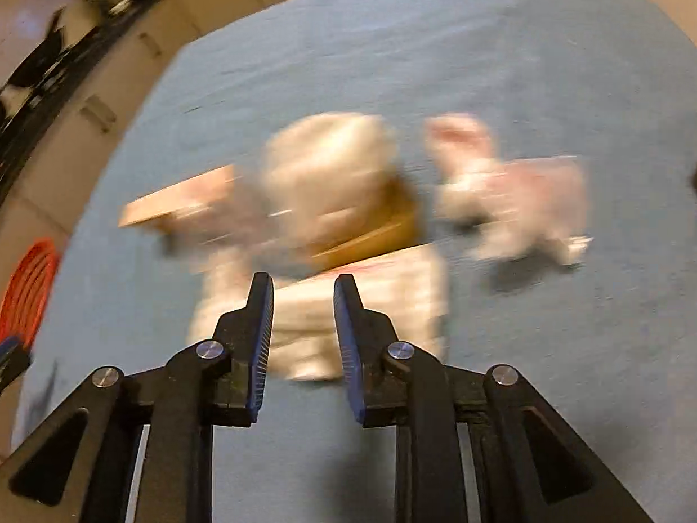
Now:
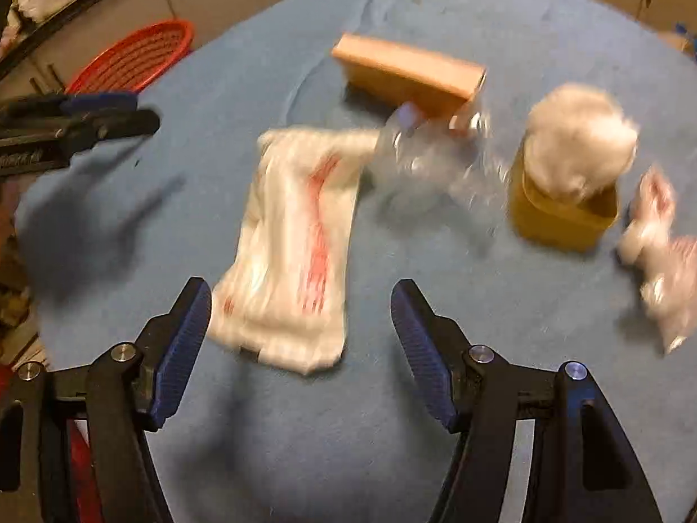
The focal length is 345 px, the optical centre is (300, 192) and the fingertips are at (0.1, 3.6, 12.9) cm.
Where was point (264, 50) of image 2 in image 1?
[103, 236]
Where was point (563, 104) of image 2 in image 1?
[285, 154]
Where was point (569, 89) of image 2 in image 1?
[287, 131]
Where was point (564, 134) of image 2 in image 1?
[292, 186]
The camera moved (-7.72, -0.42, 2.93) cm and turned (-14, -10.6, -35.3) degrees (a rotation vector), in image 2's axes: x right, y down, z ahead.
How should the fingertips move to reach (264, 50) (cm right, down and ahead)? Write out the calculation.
Match in image 1: (103, 236)
Lens distortion: too large to triangulate
Depth by eye: about 30.2 cm
Right of the camera: about -3.3 cm
Down from the camera: about -13.3 cm
From the fingertips = (right, down, depth) - fingertips = (-3.3, -13.3, 30.2) - (0.1, 3.6, 12.9) = (-3.4, -16.9, 17.3) cm
Is that point where the fingertips would close? no
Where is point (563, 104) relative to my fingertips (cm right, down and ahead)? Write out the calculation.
Match in image 1: (285, 154)
Lens distortion: too large to triangulate
Depth by eye: about 11.5 cm
Right of the camera: about 11.6 cm
Down from the camera: about -3.9 cm
From the fingertips = (right, down, depth) - fingertips = (11.6, -3.9, 11.5) - (0.1, 3.6, 12.9) = (11.5, -7.5, -1.4) cm
Is that point where the fingertips would close? no
